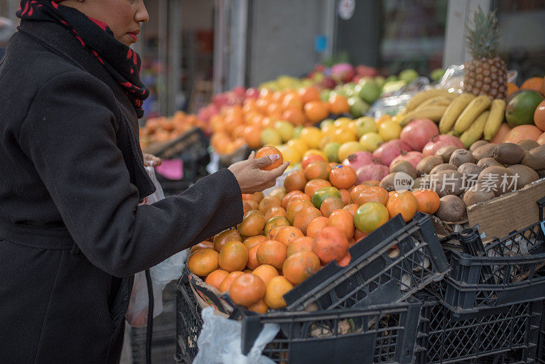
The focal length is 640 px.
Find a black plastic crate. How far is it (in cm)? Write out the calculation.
Location: (377, 268)
Edges: (288, 307), (438, 243)
Size in pixels = √((438 - 288)² + (307 - 243)²) = 163 px
Real size ≈ 30.8 cm
Depth = focal length × real size / size in pixels = 640 × 30.8 / 163 = 120.9 cm
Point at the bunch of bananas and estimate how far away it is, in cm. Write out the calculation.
Location: (458, 113)
Edges: (407, 105), (503, 120)
Size in pixels = √((503 - 407)² + (120 - 105)²) = 97 px
Real size ≈ 27.7 cm
Depth = focal length × real size / size in pixels = 640 × 27.7 / 97 = 182.8 cm
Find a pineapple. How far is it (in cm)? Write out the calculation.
Location: (485, 58)
Edges: (479, 6), (488, 95)
Size in pixels = √((488 - 479)² + (95 - 6)²) = 89 px
Real size ≈ 27.0 cm
Depth = focal length × real size / size in pixels = 640 × 27.0 / 89 = 194.2 cm
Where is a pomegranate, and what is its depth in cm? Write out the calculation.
Location: (441, 144)
Edges: (422, 150), (459, 139)
Size in pixels = √((459 - 422)² + (150 - 139)²) = 39 px
Real size ≈ 10.5 cm
Depth = focal length × real size / size in pixels = 640 × 10.5 / 39 = 172.3 cm
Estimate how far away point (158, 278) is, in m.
1.558
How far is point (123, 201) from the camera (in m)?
1.133
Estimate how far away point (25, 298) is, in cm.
123.9
